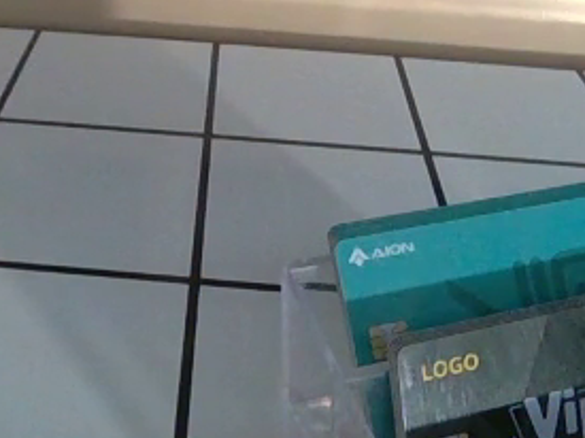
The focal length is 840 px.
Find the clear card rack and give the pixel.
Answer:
(324,398)

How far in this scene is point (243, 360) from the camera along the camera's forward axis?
0.904ft

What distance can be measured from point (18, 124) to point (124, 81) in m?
0.07

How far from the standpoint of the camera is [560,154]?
0.40 meters

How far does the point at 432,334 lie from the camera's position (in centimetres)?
20.2

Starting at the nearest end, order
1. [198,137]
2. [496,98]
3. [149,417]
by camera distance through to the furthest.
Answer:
1. [149,417]
2. [198,137]
3. [496,98]

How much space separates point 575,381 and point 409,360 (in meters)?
0.04

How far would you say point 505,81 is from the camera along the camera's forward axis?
18.10 inches

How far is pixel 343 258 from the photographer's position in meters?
0.21

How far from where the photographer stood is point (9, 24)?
48.9cm

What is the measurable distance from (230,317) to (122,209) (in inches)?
2.85

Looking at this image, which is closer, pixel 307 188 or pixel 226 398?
pixel 226 398

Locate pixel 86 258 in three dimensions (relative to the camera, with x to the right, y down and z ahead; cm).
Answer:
(-7.6, 1.5, 30.5)

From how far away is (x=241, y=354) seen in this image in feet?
0.91

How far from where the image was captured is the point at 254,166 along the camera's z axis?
0.37 m

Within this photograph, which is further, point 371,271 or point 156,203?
point 156,203

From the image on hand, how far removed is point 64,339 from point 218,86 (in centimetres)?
18.9

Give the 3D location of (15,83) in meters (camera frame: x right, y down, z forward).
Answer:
(-0.137, -0.067, 0.402)
